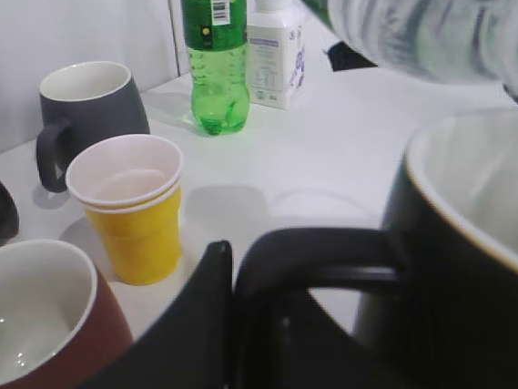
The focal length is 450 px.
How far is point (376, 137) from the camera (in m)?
0.467
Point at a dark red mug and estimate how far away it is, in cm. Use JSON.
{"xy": [22, 326], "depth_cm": 24.7}
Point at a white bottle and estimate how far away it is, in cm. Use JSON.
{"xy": [274, 46], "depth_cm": 50.5}
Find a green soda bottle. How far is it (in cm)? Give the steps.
Position in the image: (214, 39)
Endpoints: (186, 44), (247, 42)
Size in pixels = √((247 − 186)² + (44 − 42)²) = 61 px
Real size ≈ 6.1 cm
Depth = focal length × real size ÷ size in pixels = 450 × 6.1 ÷ 61 = 45.0 cm
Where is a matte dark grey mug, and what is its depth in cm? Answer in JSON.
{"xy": [86, 116], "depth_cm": 37.1}
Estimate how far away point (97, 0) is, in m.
0.500
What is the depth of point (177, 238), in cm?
31.2
